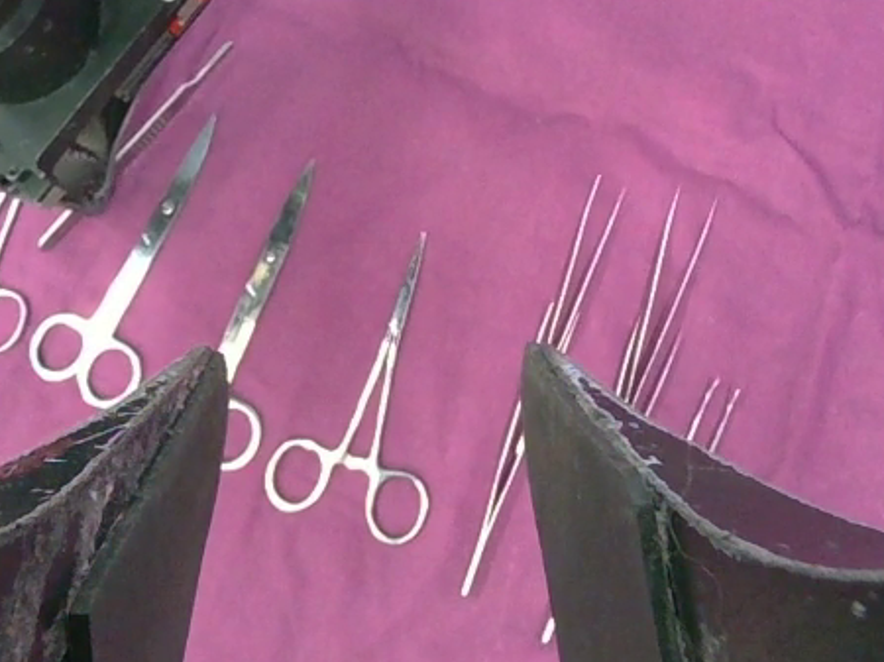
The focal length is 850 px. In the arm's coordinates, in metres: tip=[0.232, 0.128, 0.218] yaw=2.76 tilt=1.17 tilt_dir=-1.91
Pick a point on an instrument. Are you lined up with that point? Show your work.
Instrument: at (334, 458)
Spot straight below the gripper: (428, 444)
Gap right in the picture ≈ -0.038 m
Gap up in the picture ≈ -0.005 m
Picture right, in the arm's axes = (cos(yaw), sin(yaw)) = (cos(2.76), sin(2.76)) = (-0.928, 0.372)
Picture up, in the arm's axes = (-sin(yaw), cos(yaw)) = (-0.372, -0.928)
Move = gap right × picture right + gap up × picture up = -0.038 × (-0.928, 0.372) + (-0.005) × (-0.372, -0.928) = (0.037, -0.009) m
Goal = tip + move = (0.232, 0.128) + (0.037, -0.009) = (0.269, 0.119) m
Distance to move = √(0.037² + (-0.009)²) = 0.038 m
Lined up (within 0.02 m)? 0.038 ≥ 0.02, so no
